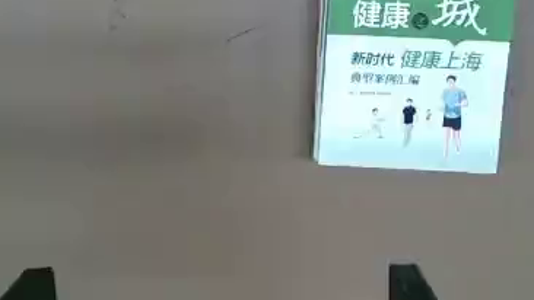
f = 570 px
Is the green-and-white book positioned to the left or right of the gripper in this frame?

Horizontally, the green-and-white book is offset from the gripper to the right.

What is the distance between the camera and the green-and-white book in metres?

From the lens, the green-and-white book is about 0.524 metres away.

